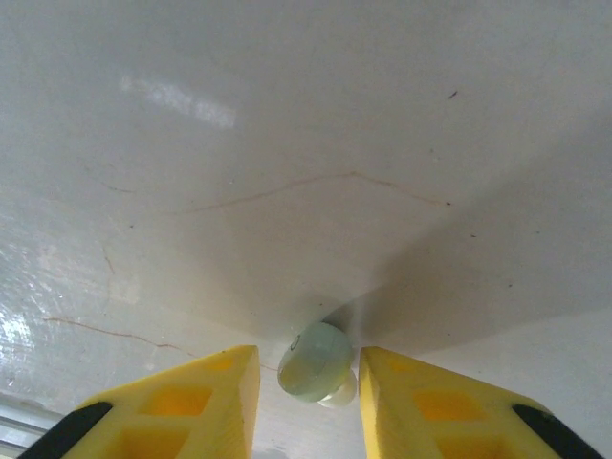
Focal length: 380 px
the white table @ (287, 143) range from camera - 6.6 cm
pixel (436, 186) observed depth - 6.7 cm
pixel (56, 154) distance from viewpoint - 7.4 cm
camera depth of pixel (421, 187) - 6.7 cm
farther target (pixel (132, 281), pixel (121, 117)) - pixel (132, 281)
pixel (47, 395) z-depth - 14.0 cm
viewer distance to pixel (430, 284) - 8.1 cm
